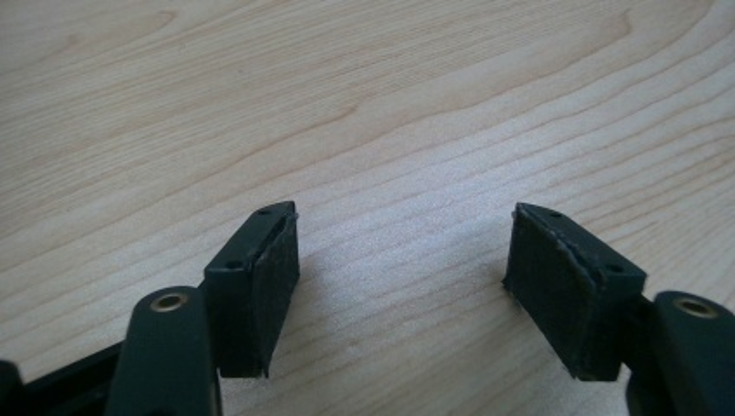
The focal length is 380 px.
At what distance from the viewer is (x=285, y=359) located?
0.375 feet

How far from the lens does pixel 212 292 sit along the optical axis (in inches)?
2.70

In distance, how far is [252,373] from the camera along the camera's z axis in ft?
0.239

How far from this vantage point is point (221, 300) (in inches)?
2.72
